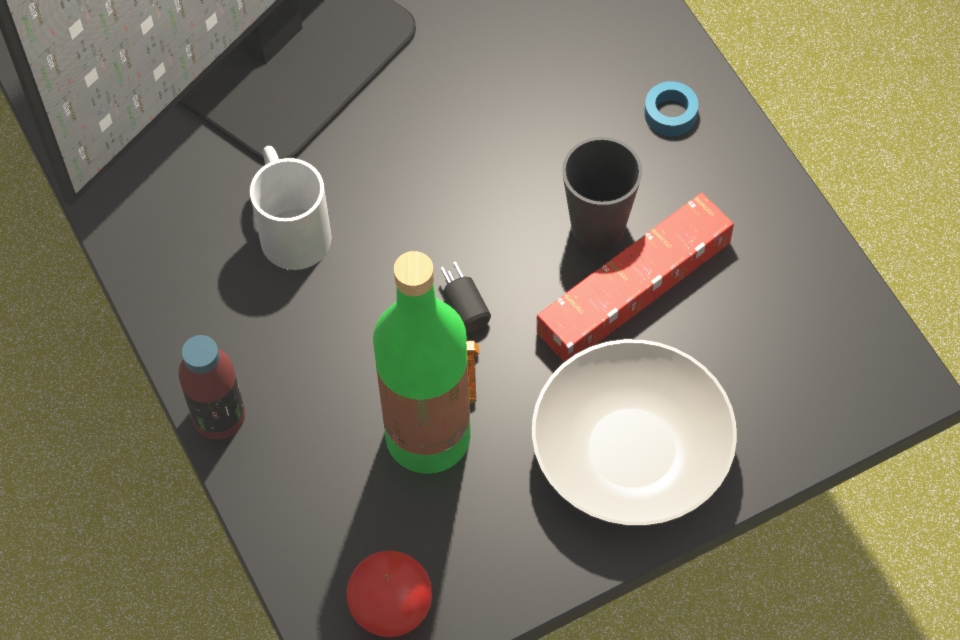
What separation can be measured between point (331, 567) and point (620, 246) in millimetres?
410

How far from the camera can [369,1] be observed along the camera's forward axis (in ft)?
6.71

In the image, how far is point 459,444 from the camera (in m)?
1.79

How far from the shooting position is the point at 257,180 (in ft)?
6.10

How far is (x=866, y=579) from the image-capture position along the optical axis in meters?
2.40

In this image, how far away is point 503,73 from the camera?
6.605 ft

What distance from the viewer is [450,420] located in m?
1.73

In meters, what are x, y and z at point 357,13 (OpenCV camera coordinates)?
(-0.122, -0.304, 2.037)

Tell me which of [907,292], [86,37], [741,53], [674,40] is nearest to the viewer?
[86,37]

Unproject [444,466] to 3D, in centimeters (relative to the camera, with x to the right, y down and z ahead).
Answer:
(-3.1, 12.9, 180.8)

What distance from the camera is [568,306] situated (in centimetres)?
184.9

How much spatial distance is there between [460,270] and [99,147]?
0.35 meters

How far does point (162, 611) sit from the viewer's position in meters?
2.39

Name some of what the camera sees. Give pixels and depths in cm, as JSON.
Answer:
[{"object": "bowl", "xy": [634, 432], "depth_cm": 182.5}, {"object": "cup", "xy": [600, 181], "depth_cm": 190.7}]

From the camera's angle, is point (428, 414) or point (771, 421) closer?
point (428, 414)

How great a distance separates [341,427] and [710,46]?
54.1cm

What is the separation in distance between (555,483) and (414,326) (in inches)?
9.16

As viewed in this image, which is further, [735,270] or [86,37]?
[735,270]
